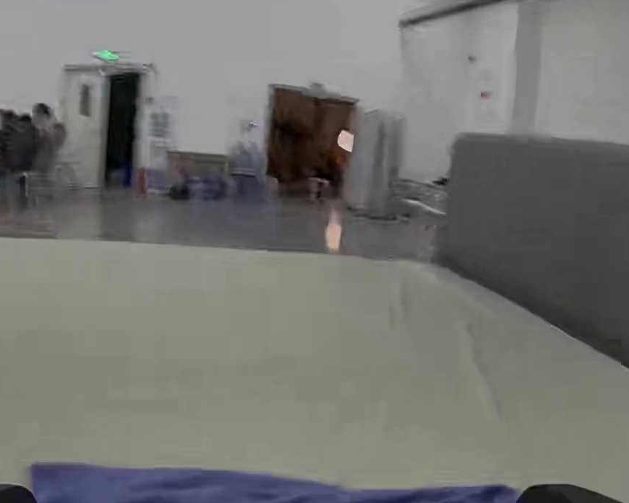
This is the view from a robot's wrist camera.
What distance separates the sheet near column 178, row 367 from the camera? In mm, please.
~558 millimetres.
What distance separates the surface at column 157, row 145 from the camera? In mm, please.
~6413 millimetres.
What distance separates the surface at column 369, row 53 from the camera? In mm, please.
~7283 millimetres.
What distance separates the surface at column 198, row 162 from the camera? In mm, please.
~6482 millimetres.
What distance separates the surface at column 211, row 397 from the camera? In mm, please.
~500 millimetres.
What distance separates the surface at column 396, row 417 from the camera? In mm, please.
~513 millimetres.
